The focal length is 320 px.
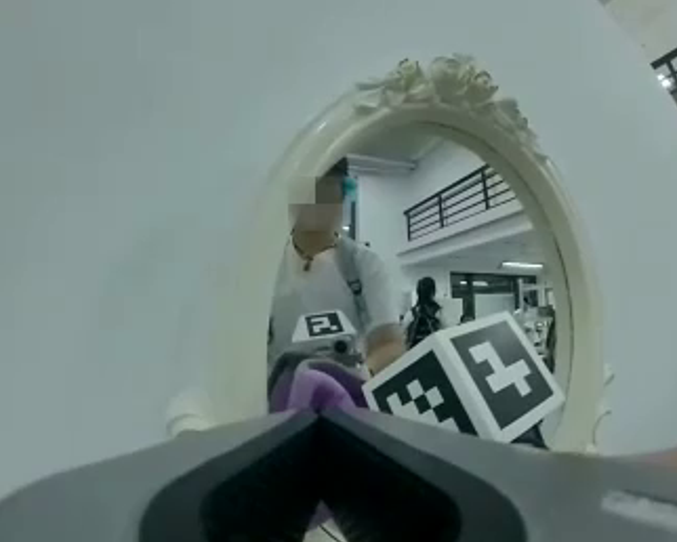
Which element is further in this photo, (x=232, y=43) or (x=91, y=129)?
(x=232, y=43)

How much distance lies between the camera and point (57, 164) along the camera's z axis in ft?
0.74

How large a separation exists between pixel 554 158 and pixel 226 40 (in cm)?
49.4

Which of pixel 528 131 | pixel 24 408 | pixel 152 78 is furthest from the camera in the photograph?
pixel 528 131

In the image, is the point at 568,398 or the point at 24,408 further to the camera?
the point at 568,398

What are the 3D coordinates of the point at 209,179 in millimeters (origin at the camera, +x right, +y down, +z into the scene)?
(-121, -86, 276)

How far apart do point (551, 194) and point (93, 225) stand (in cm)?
57.5

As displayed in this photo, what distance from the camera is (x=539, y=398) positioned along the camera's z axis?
154mm

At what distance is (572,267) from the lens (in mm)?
434

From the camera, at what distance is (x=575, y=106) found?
0.51 meters

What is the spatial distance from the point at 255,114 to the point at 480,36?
0.42 meters

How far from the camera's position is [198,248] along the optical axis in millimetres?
269

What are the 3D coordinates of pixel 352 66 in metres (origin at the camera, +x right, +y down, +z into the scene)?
(0.020, -0.242, 0.335)

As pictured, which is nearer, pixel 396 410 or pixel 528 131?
pixel 396 410

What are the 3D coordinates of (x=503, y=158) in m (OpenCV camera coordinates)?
(0.248, -0.164, 0.435)

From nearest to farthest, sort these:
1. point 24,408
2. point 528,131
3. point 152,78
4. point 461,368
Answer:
point 461,368, point 24,408, point 152,78, point 528,131

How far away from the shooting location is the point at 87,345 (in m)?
0.23

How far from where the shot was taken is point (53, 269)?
0.22m

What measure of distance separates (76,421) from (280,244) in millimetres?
257

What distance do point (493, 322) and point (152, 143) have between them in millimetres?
317

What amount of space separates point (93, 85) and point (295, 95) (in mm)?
214

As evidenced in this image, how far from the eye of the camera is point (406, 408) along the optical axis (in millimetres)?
171

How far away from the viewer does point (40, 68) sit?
216mm
